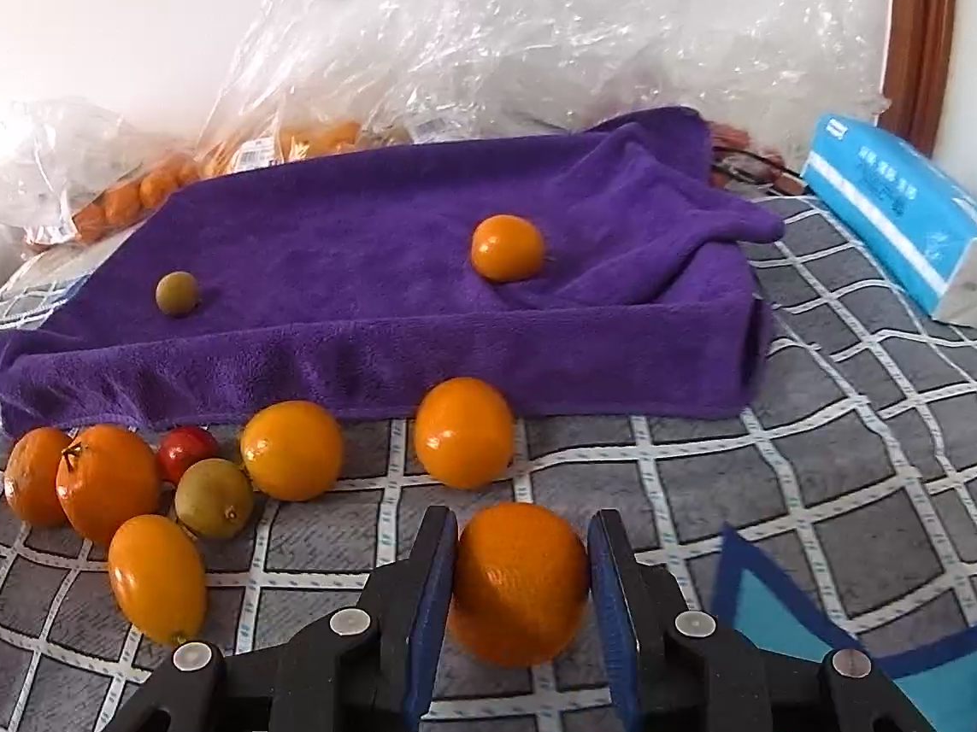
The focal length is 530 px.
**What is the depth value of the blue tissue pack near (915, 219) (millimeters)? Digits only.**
211

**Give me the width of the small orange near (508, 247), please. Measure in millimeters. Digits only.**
35

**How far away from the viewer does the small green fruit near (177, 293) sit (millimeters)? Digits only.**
231

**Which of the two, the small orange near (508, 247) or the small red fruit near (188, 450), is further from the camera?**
small orange

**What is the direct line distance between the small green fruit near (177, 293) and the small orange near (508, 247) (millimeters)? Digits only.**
176

